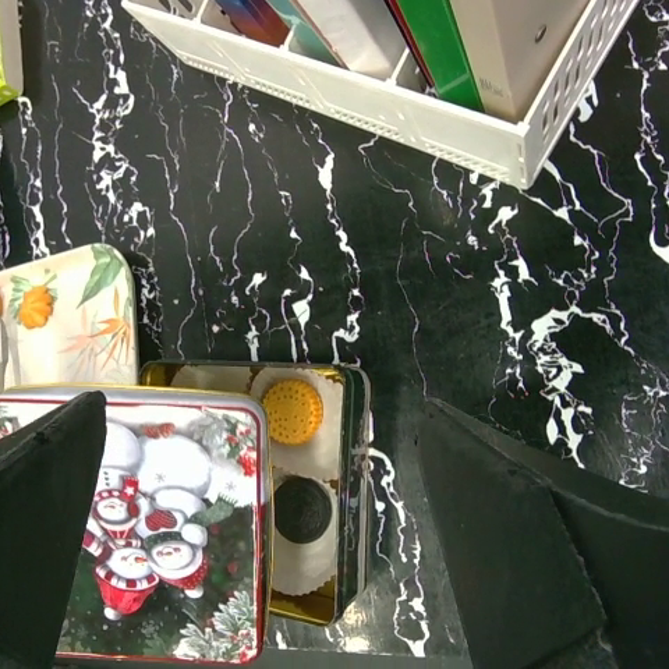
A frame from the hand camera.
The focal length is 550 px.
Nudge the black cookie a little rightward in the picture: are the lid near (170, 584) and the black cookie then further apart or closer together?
further apart
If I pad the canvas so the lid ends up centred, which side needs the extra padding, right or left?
left
